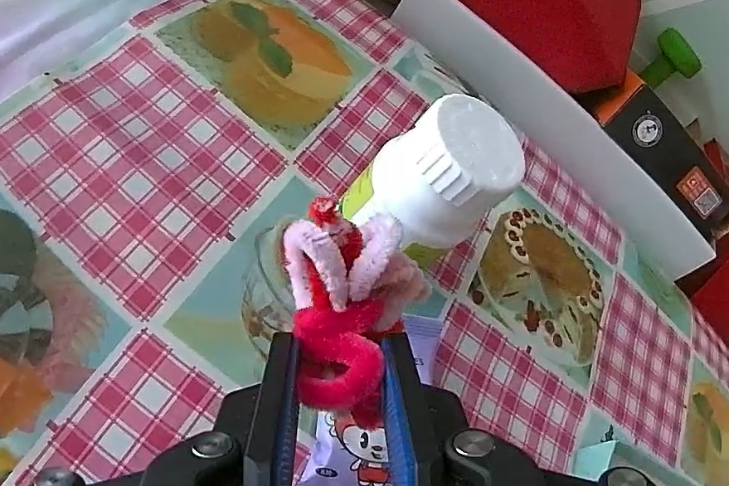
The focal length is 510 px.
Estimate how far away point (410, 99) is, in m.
0.350
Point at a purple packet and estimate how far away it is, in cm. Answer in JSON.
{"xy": [347, 473], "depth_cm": 19.7}
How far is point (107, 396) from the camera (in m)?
0.186
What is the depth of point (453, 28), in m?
0.419
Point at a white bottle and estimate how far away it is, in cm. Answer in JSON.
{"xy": [439, 177], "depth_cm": 19.8}
